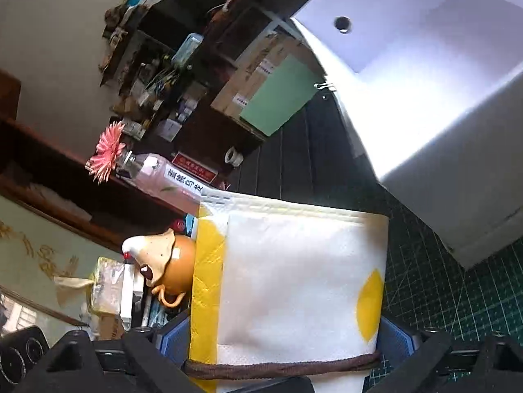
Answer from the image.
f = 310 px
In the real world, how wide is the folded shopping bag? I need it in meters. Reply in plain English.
Width-wise, the folded shopping bag comes in at 0.074 m.
